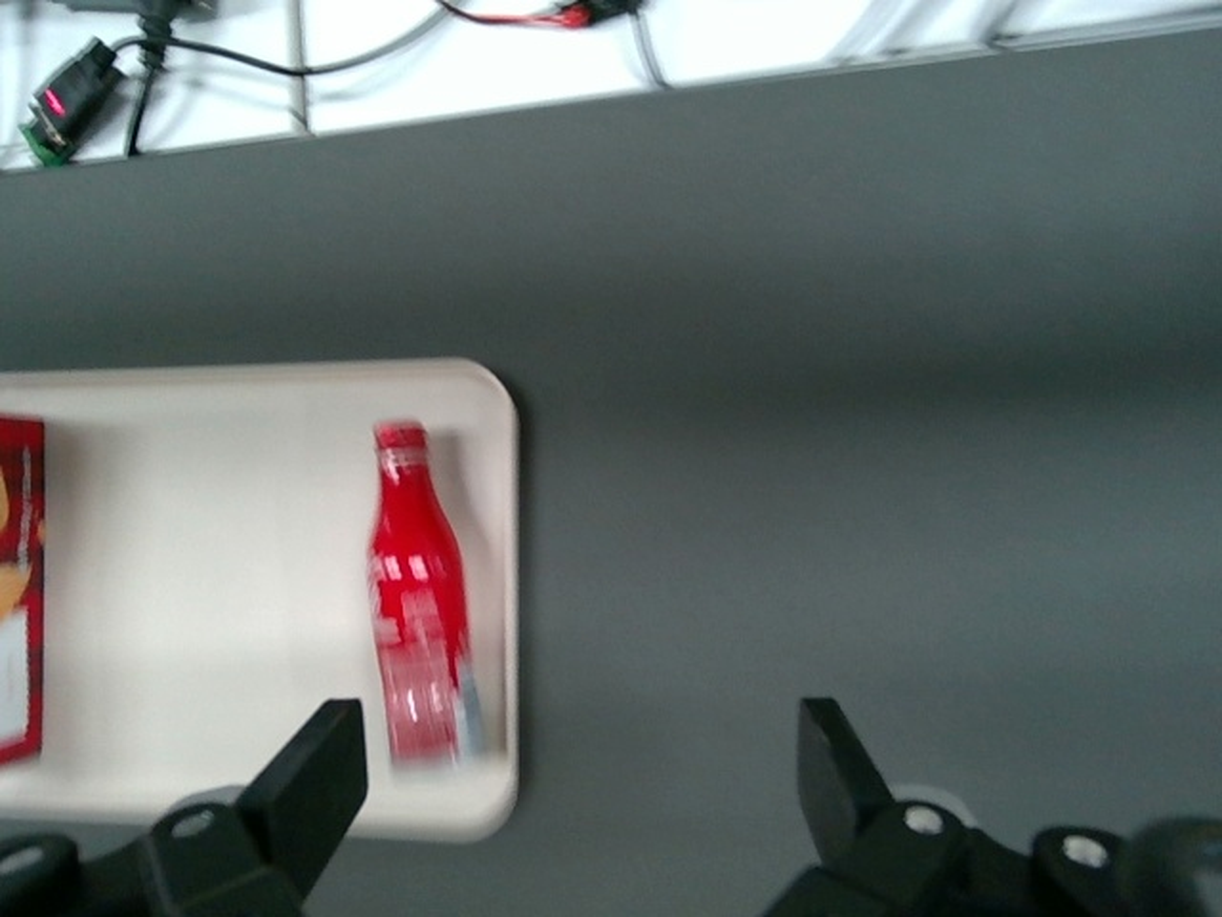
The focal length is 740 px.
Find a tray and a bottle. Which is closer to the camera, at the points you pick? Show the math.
Tray: at (214, 491), depth ≈ 45.1 cm
Bottle: at (417, 593), depth ≈ 40.0 cm
Comparison: 40.0 < 45.1
Closer to the camera: bottle
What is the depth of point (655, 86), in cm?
44.3
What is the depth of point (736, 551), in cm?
41.7
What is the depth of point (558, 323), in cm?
43.8
